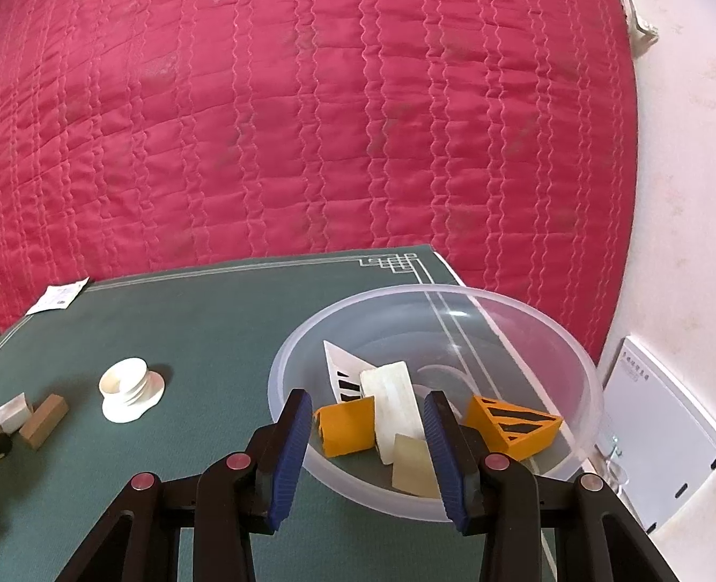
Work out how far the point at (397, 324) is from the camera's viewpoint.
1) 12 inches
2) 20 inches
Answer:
1
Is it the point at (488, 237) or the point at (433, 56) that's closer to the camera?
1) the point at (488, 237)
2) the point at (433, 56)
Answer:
2
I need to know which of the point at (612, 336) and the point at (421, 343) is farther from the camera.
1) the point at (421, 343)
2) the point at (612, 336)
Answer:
2
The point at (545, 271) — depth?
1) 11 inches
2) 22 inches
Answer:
2
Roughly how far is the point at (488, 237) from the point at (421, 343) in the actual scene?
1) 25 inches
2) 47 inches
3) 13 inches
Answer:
3
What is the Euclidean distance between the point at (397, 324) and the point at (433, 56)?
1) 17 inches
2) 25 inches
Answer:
1
